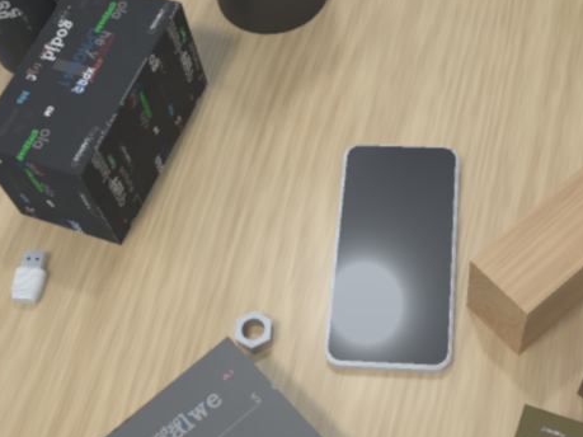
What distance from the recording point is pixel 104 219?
21.63 inches

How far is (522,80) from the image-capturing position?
0.600 meters

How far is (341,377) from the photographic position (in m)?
0.517

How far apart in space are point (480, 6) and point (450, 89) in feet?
0.227

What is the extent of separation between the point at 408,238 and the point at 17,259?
229 millimetres

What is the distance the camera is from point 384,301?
1.731 feet

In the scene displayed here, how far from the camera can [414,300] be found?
1.725 feet

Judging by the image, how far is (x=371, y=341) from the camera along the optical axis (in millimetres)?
517

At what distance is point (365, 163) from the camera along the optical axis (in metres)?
0.574

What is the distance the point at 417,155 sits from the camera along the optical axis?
0.572 metres

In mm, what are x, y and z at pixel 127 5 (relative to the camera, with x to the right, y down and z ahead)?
(-93, -120, 567)

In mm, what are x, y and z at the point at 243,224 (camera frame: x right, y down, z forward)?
(-28, 3, 573)
